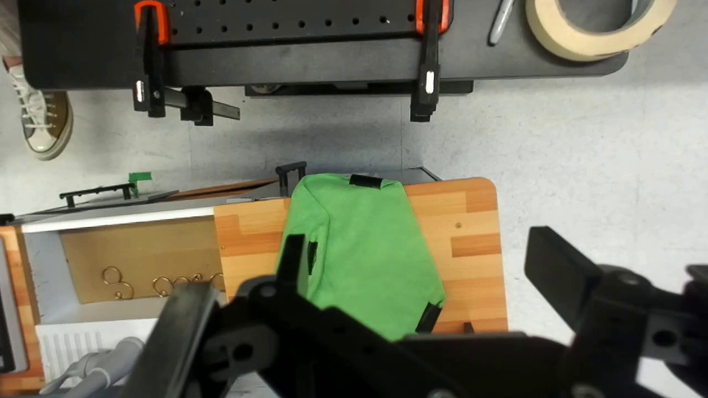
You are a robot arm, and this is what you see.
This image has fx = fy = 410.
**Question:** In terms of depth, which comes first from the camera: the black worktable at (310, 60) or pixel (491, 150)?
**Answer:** The black worktable at (310, 60).

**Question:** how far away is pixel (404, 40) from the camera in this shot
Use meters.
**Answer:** 0.372 meters.

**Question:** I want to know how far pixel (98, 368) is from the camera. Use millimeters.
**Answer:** 598 millimeters.

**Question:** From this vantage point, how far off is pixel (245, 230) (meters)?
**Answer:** 0.596 meters.

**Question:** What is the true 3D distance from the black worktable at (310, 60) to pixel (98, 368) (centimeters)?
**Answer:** 54.9 centimeters.

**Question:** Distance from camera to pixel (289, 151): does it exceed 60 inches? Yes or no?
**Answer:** No.

